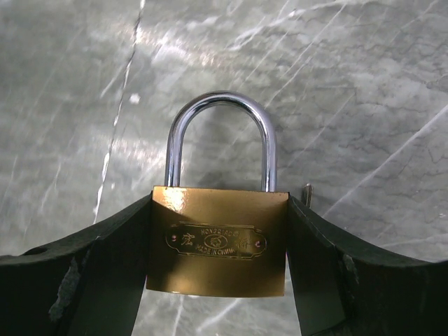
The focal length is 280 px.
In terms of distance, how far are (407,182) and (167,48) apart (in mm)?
164

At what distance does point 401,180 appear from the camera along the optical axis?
16.3cm

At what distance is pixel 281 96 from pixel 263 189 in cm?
5.8

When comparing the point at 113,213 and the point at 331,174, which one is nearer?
the point at 331,174

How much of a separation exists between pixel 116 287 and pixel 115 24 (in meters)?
0.149

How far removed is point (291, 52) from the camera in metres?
0.155

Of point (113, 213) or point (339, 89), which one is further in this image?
point (113, 213)

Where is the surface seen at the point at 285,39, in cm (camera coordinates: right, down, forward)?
(3.2, -7.1, 15.4)

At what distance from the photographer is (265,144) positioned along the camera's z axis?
14.2cm

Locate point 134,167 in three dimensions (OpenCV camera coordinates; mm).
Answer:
(-63, 1, 183)

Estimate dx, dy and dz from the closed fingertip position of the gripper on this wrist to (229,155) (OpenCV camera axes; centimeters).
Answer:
(0.6, -2.6, 2.4)

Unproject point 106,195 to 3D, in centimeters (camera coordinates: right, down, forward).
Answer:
(-8.6, 2.0, 19.1)

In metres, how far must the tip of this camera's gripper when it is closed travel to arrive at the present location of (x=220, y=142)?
0.041

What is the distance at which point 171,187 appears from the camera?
132mm

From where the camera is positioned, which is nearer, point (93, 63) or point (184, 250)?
point (184, 250)

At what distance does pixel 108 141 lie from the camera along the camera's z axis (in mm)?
181

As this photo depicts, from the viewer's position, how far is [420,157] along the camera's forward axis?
15.9 centimetres

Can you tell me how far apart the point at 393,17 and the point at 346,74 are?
0.036m

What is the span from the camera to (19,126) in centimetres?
18.7

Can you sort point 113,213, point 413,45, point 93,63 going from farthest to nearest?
point 113,213
point 93,63
point 413,45

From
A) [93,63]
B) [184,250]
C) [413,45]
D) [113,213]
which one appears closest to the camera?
[184,250]

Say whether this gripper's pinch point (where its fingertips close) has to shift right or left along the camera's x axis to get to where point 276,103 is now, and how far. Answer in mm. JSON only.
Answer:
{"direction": "right", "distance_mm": 33}

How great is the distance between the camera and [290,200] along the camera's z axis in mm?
130

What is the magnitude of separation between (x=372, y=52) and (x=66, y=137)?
19.6cm

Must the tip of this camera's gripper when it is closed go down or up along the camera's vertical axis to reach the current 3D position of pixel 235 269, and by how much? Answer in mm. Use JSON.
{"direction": "down", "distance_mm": 29}

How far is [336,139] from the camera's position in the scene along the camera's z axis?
16.3 cm

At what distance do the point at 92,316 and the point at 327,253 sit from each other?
0.224 feet
